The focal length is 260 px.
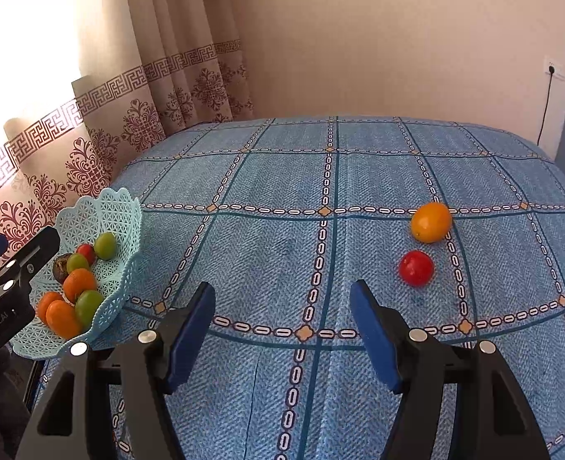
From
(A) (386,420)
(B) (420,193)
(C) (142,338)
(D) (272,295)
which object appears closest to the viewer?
(C) (142,338)

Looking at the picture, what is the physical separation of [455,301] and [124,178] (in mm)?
477

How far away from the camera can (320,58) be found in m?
0.84

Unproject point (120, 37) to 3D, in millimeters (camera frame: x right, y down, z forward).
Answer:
(-343, -397, 336)

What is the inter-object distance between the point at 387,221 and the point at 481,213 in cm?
11.6

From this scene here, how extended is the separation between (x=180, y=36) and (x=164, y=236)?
61.5 cm

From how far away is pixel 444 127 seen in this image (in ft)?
1.23

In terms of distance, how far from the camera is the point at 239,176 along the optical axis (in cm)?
31.3

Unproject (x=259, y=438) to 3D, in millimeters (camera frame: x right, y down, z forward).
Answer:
(-14, 132, 121)

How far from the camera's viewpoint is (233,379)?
0.15 metres

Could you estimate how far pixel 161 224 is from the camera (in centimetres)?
27.3

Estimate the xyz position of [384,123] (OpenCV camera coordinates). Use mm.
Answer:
(184, -189, 404)

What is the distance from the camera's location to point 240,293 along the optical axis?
0.20 meters

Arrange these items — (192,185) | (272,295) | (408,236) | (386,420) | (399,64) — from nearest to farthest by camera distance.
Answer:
1. (386,420)
2. (272,295)
3. (408,236)
4. (192,185)
5. (399,64)

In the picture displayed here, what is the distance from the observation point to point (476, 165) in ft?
0.89

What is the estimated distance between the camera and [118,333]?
17.9cm

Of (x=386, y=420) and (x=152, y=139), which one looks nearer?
(x=386, y=420)

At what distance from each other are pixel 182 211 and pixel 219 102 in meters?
0.58

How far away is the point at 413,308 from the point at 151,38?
2.266 ft

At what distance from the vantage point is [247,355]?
0.17m

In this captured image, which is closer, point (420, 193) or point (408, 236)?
point (408, 236)

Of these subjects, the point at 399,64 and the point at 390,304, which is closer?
the point at 390,304

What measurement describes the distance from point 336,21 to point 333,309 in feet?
3.36
